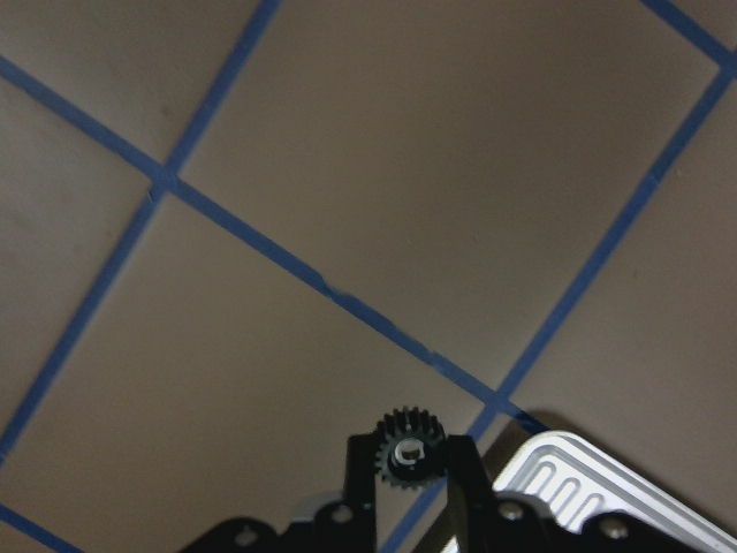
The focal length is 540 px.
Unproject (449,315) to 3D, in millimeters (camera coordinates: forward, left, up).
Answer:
(328, -48, -24)

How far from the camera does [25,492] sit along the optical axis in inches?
13.40

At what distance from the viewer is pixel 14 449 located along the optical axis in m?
0.336

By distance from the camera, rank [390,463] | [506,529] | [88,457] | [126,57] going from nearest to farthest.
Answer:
[506,529]
[390,463]
[126,57]
[88,457]

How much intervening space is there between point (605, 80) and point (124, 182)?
28.3 centimetres

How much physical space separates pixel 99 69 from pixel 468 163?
0.707ft

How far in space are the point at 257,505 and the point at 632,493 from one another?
0.795ft

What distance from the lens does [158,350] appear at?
32.7 cm

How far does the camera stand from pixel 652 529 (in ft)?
0.345

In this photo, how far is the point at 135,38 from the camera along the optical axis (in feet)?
0.977

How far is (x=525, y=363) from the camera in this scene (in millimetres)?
334

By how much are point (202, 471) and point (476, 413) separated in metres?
0.178

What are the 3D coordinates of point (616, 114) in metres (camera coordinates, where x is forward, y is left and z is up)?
(0.311, -0.143, 0.094)

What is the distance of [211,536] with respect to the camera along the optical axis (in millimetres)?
107

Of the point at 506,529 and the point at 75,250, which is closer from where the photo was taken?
the point at 506,529

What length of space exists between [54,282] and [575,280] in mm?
313

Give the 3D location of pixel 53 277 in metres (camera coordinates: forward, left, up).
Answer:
(0.318, 0.189, 0.000)

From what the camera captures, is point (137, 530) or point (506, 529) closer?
point (506, 529)

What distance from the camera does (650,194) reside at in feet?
1.045

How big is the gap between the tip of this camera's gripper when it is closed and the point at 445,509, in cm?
21.3

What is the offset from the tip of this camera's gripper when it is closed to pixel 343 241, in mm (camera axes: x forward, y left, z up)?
(159, 28, 79)

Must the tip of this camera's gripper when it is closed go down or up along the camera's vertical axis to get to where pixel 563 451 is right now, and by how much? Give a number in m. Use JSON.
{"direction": "down", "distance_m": 0.053}

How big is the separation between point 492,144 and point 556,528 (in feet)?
0.784

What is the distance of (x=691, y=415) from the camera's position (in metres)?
0.341

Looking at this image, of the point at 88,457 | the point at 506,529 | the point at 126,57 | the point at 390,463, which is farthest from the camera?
the point at 88,457

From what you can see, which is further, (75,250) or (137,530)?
(137,530)

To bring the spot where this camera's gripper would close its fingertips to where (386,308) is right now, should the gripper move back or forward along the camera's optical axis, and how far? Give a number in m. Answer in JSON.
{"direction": "forward", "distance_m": 0.166}
